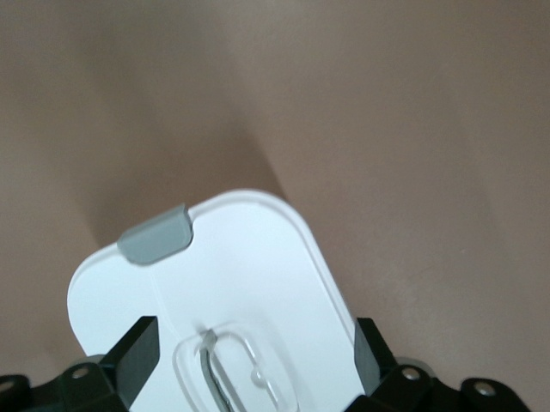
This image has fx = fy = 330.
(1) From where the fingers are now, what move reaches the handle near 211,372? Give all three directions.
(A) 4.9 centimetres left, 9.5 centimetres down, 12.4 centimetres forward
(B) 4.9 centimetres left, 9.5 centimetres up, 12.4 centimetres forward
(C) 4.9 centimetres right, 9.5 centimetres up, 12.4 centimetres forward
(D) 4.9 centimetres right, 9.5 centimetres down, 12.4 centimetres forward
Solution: A
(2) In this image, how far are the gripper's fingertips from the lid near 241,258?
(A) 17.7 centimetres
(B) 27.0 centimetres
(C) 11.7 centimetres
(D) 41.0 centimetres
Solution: C
